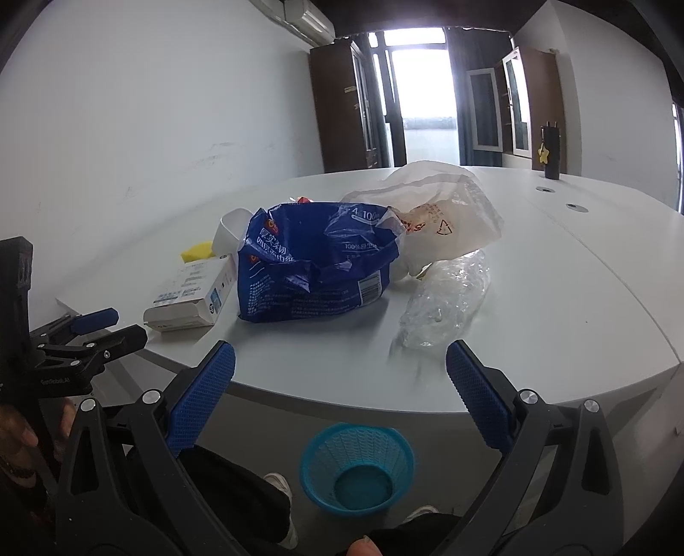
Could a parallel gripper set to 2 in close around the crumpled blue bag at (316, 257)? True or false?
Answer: false
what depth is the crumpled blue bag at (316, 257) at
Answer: around 8.9 in
